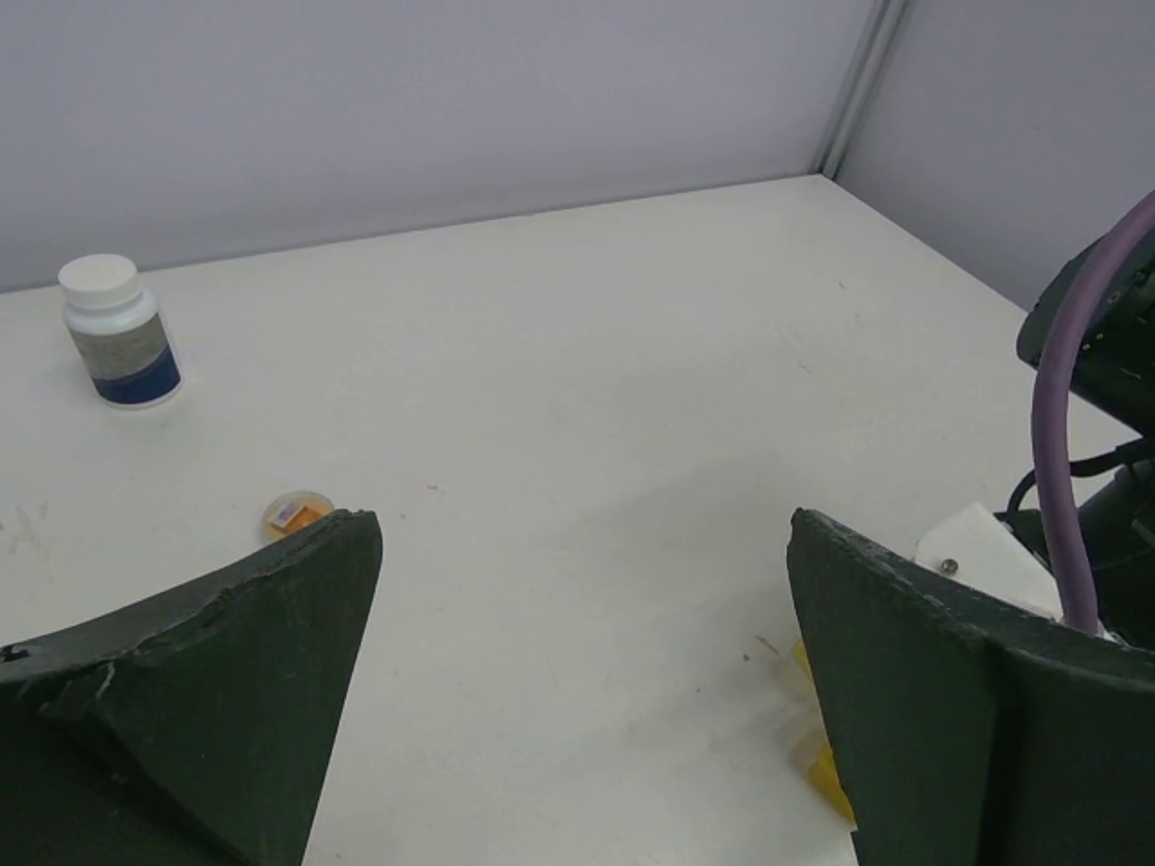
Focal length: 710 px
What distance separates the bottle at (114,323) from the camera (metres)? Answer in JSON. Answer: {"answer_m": 0.406}
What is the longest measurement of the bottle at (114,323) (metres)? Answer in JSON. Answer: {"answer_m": 0.095}
